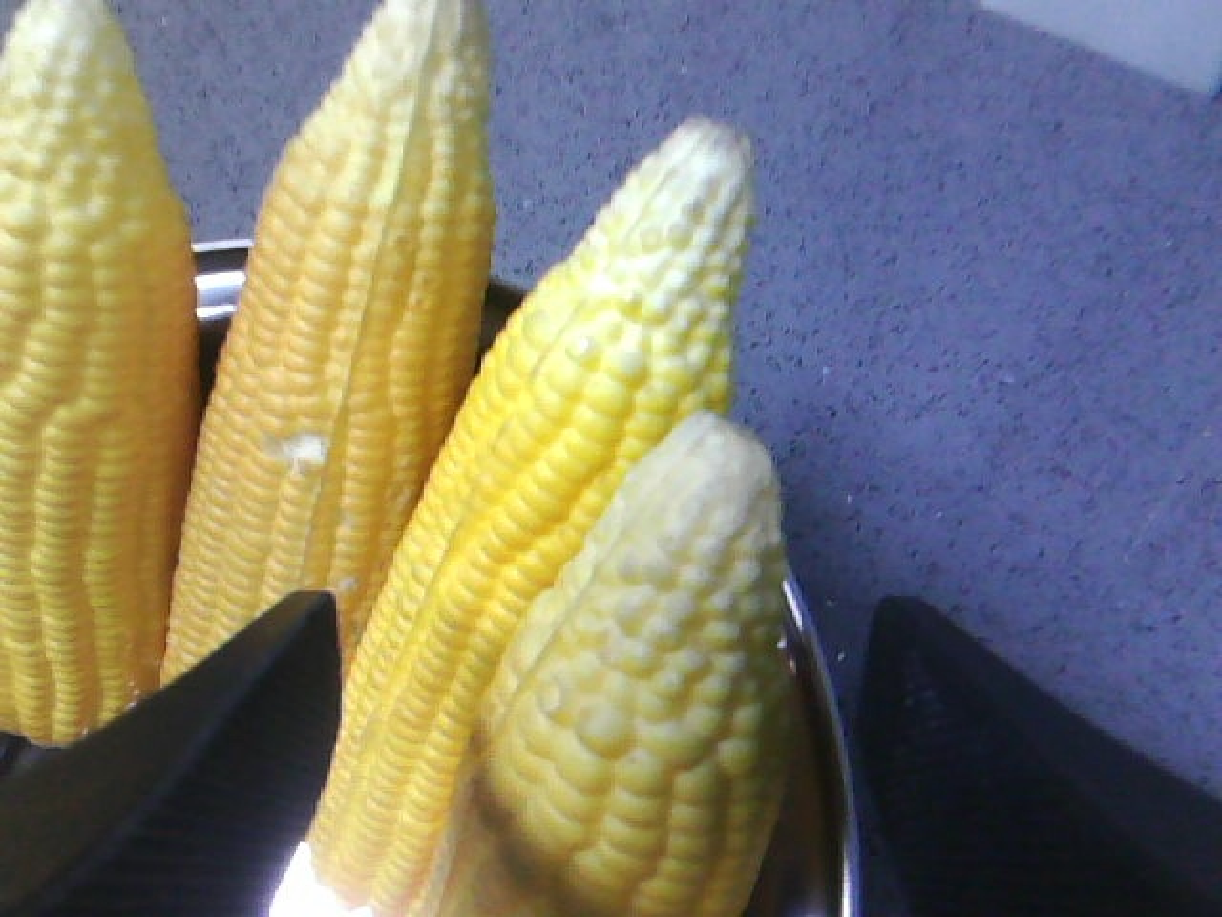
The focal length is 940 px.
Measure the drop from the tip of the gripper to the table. 18 centimetres
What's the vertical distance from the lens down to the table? 30 centimetres
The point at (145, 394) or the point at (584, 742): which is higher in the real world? The point at (584, 742)
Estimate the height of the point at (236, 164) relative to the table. 0 centimetres
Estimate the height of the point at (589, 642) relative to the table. 19 centimetres
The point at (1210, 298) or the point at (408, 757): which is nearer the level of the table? The point at (1210, 298)
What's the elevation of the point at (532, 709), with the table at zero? 18 centimetres
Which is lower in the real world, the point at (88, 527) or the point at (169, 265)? The point at (88, 527)
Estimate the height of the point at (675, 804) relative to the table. 18 centimetres
